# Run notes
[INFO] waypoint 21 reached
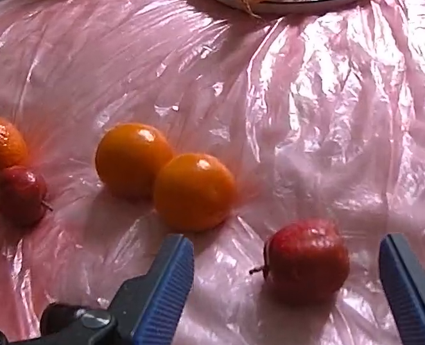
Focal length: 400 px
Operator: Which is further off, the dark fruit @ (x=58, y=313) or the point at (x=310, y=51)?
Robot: The point at (x=310, y=51)
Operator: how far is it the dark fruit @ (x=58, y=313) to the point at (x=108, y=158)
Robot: 8.3 centimeters
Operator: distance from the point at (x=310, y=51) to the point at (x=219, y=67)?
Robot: 6.1 centimeters
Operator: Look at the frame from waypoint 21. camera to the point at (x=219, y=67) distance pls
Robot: 24.9 centimeters
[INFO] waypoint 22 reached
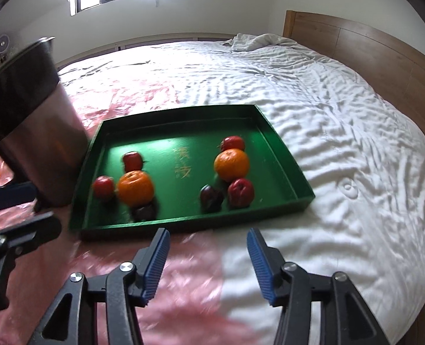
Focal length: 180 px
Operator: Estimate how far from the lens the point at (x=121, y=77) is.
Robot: 52.6 centimeters
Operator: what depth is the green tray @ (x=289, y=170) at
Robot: 25.0 centimeters
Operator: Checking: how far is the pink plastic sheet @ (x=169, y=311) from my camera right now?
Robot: 11.5 centimeters
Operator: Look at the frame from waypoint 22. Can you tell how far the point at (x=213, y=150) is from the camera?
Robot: 28.4 centimeters
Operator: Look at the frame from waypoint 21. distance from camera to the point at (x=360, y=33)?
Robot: 24.7 centimeters
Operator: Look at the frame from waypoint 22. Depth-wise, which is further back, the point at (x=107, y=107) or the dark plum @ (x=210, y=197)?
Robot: The point at (x=107, y=107)
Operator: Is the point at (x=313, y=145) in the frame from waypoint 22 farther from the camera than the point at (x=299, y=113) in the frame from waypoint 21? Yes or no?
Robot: Yes
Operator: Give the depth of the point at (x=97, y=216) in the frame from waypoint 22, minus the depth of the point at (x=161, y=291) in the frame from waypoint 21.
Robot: 9.6 centimeters
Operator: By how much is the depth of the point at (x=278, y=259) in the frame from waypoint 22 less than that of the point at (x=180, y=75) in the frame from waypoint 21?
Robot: 17.0 centimeters
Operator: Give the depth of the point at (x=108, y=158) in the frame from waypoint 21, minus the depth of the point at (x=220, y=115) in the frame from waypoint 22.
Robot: -14.0 centimeters
